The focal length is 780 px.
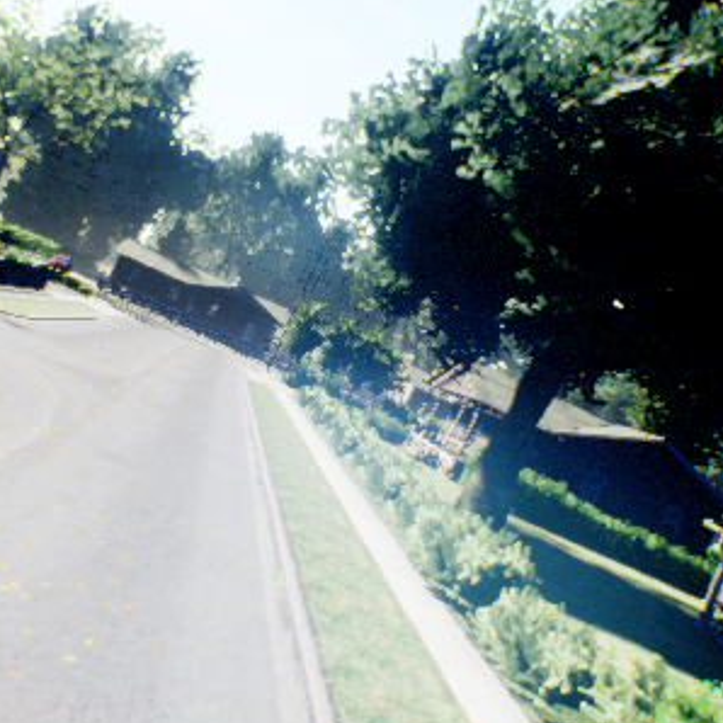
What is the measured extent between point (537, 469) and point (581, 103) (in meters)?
28.5

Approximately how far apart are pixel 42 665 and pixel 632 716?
6.82 metres

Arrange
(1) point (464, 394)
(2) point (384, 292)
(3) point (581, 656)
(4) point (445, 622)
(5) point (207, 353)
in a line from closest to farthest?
(3) point (581, 656) → (4) point (445, 622) → (2) point (384, 292) → (1) point (464, 394) → (5) point (207, 353)

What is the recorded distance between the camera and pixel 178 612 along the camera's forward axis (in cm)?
855

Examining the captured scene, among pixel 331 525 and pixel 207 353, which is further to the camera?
pixel 207 353

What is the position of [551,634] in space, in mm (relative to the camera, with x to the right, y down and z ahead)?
(2666, 3880, 11489)

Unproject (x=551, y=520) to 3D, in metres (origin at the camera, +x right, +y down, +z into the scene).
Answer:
(9.23, 7.79, 39.51)

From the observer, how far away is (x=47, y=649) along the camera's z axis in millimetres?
6497

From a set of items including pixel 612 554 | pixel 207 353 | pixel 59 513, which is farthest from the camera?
pixel 207 353

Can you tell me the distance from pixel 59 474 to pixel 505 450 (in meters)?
20.0

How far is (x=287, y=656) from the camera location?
348 inches

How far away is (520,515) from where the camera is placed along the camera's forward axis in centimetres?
4044

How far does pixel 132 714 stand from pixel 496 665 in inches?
268

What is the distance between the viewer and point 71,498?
34.5 ft

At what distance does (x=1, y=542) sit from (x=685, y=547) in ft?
142

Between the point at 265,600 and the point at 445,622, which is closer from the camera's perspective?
the point at 265,600

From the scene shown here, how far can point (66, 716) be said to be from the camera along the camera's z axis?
226 inches

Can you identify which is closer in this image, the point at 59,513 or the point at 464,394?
the point at 59,513

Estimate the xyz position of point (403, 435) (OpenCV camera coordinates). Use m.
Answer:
(2.47, 4.59, 49.24)

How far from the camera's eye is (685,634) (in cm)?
2535

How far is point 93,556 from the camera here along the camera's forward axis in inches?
351

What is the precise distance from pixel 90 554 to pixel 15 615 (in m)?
2.16

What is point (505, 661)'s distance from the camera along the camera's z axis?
38.4 ft
